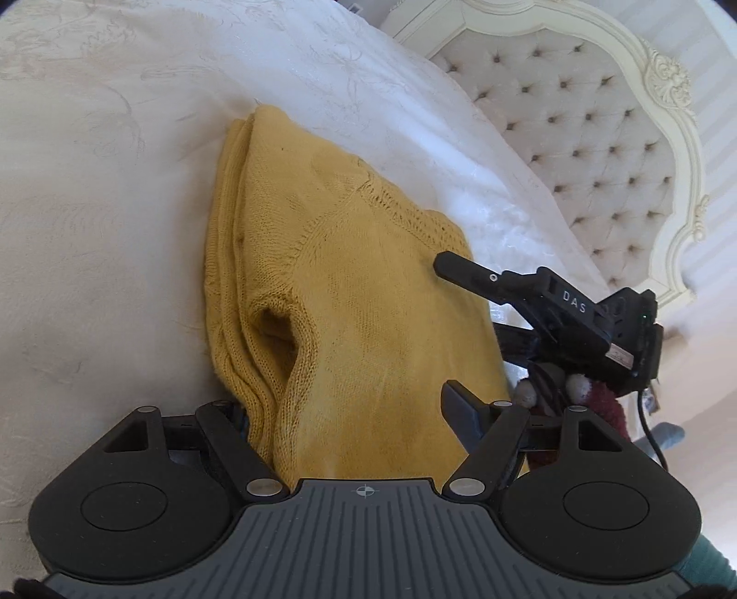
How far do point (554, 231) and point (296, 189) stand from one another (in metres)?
0.908

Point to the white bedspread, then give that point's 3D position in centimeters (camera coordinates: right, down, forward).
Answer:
[92,230], at (-10.2, -3.0, 9.9)

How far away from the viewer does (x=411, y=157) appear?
0.343 meters

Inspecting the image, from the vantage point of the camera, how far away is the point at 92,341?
3.31 inches

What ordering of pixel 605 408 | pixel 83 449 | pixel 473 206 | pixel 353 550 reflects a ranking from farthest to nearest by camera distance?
pixel 473 206
pixel 605 408
pixel 83 449
pixel 353 550

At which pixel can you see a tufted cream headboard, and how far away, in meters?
(590, 138), 0.969 meters

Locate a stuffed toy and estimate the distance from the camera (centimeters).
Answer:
(590,396), 19.8 centimeters

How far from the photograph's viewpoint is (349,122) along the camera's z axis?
0.289 meters

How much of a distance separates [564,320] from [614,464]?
145mm

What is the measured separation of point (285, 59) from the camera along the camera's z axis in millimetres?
267

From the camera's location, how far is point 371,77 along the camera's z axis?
419mm

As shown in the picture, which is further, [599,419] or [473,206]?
[473,206]

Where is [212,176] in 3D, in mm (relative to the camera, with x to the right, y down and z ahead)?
(-76, -67, 154)

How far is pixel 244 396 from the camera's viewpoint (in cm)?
10.4

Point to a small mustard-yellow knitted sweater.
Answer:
[350,294]

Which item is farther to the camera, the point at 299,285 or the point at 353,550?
the point at 299,285

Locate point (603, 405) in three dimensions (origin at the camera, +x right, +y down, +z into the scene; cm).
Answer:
(17.3, 6.9, 19.3)

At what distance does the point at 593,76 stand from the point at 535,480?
57.22 inches

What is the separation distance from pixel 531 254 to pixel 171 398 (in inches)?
23.59

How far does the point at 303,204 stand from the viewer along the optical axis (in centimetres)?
14.8

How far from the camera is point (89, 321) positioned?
0.280 feet
